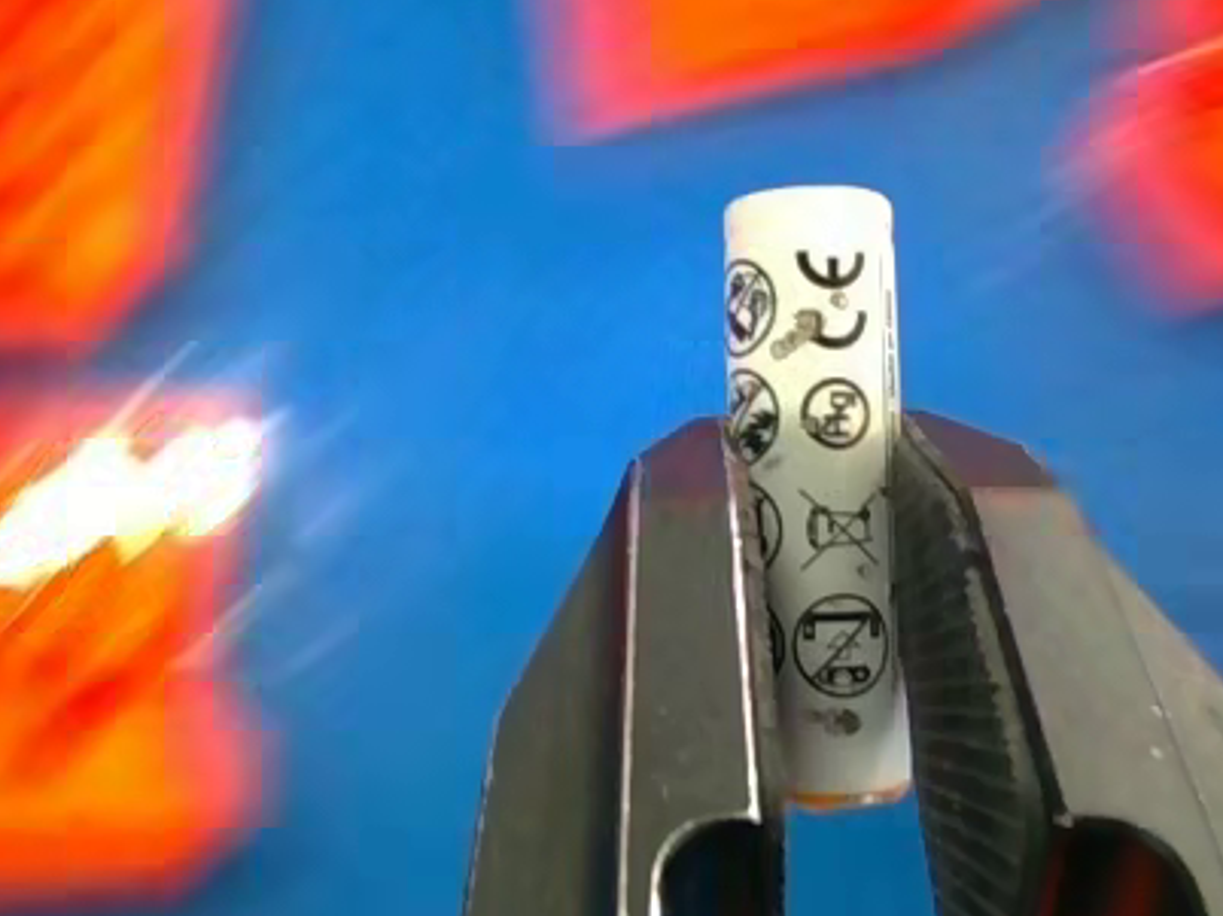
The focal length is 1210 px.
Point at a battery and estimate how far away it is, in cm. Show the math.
Position in the image: (810, 479)
Opposite edges: (807, 186), (826, 801)
Apparent span = √((826 - 807)² + (801 - 186)²) = 615 px
Actual span ≈ 4.7 cm
Depth = focal length × actual span / apparent span = 1210 × 4.7 / 615 = 9.2 cm
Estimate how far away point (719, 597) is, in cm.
7.0
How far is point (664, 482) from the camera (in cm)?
8.2
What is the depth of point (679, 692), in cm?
6.5
